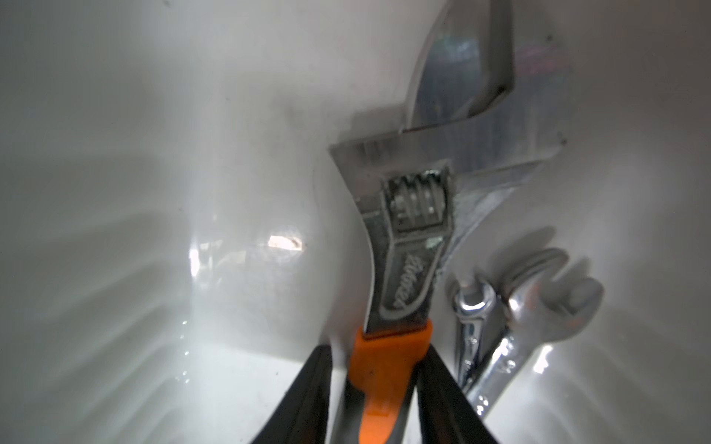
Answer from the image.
<question>State whether the wrench @ (539, 322) appears left or right of the gripper.</question>
<answer>right</answer>
<question>Do the fingers need to come up or go down in the wrist cam's view to aim at the wrench @ (539, 322)?</question>
<answer>up</answer>
